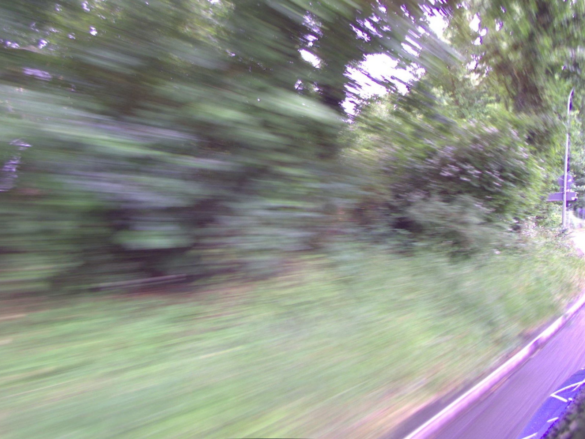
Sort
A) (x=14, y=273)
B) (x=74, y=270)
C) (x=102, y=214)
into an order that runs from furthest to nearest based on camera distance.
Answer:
1. (x=102, y=214)
2. (x=74, y=270)
3. (x=14, y=273)

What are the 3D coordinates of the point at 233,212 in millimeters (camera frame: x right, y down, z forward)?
(-602, -66, 3636)

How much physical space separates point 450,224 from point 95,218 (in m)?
6.35

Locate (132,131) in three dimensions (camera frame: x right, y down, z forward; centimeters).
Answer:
(-171, -90, 378)

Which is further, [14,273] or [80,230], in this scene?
[80,230]

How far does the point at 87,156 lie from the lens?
9.83 ft

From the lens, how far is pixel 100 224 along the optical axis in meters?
3.80

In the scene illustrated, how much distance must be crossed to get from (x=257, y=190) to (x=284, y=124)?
0.69 meters

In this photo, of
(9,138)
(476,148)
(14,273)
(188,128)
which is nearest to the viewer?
(14,273)

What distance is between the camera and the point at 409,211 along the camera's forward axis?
25.9 feet

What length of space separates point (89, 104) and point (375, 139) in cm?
801

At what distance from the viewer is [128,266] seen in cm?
417

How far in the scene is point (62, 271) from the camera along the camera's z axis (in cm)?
363

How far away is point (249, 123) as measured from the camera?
3.75 meters

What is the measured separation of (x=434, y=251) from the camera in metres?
6.48

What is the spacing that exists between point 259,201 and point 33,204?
6.81ft

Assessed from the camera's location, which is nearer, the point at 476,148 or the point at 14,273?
the point at 14,273

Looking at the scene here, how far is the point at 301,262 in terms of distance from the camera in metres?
5.38

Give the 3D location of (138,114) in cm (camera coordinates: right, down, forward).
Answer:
(-179, -118, 412)

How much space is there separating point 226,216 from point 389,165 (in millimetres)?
7098

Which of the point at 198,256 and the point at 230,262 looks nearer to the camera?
the point at 198,256

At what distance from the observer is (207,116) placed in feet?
9.81

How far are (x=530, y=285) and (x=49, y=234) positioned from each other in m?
7.42
